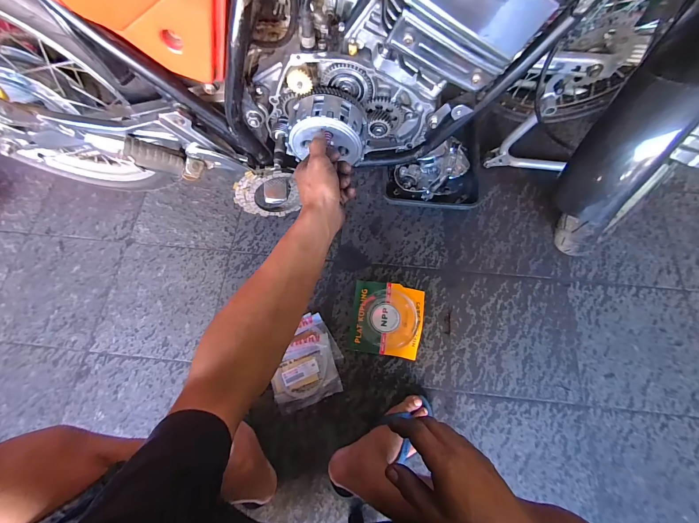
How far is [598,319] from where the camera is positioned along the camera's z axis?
0.74m

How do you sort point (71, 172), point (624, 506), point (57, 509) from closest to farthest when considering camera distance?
point (57, 509)
point (624, 506)
point (71, 172)

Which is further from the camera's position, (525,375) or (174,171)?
(525,375)

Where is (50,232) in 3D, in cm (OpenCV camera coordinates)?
(-84.3, -8.2, 86.7)

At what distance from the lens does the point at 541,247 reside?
2.681 ft

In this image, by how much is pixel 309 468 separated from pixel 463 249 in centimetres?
64.5

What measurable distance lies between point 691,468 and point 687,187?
70.2 cm

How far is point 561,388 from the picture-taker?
699mm

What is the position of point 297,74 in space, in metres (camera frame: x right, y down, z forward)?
(-0.072, -0.258, 0.424)

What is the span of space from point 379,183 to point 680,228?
2.647 feet

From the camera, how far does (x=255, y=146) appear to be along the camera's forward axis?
52.9 cm

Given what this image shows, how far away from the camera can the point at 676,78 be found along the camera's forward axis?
388 millimetres

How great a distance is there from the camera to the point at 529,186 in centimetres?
87.8

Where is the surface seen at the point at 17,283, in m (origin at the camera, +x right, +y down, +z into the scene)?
(-0.888, 0.059, 0.823)

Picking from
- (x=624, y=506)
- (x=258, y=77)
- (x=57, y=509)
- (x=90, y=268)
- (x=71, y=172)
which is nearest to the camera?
(x=57, y=509)

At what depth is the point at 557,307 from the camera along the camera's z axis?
75.9 cm

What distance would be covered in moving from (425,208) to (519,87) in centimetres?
41.5

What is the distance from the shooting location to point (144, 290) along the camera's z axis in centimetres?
80.8

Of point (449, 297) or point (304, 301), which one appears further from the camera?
point (449, 297)

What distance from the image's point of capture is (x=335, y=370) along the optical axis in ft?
2.37

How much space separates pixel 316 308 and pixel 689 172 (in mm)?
1083

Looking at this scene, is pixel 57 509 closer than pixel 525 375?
Yes

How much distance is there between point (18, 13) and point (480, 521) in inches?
32.55
